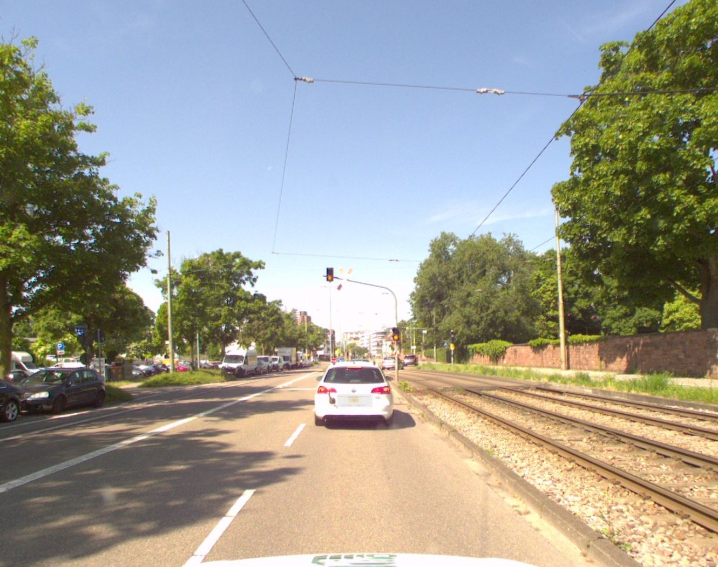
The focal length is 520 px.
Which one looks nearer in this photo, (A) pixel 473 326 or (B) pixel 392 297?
(B) pixel 392 297

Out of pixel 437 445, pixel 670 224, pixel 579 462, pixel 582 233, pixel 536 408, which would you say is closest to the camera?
pixel 579 462

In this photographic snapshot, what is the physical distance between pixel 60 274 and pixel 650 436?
1957 centimetres

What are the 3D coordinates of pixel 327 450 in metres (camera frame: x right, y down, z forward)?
(-0.53, 2.73, 8.40)

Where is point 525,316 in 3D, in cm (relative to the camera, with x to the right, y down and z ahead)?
(2230, 462, 7129)

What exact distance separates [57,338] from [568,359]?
36.8 metres

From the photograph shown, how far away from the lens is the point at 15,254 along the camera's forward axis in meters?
16.8

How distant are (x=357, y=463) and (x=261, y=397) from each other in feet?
41.4

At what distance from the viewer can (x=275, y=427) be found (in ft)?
36.3

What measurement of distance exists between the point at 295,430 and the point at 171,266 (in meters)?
30.4

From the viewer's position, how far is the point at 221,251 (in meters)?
49.6

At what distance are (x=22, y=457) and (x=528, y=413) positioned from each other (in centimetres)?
1122

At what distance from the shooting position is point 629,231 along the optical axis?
67.5 feet

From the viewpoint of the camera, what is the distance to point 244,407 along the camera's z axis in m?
15.7

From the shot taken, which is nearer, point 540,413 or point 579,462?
point 579,462

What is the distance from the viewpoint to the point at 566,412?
42.1ft

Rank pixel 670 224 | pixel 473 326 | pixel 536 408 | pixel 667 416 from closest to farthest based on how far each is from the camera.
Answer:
pixel 667 416 < pixel 536 408 < pixel 670 224 < pixel 473 326

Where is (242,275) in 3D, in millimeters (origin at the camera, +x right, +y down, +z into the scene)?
(-11519, -554, 51658)

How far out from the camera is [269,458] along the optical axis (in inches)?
298

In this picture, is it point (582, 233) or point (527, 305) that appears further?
point (527, 305)

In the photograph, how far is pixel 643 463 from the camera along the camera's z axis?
710 cm

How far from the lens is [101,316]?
117ft

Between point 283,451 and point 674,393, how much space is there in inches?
457
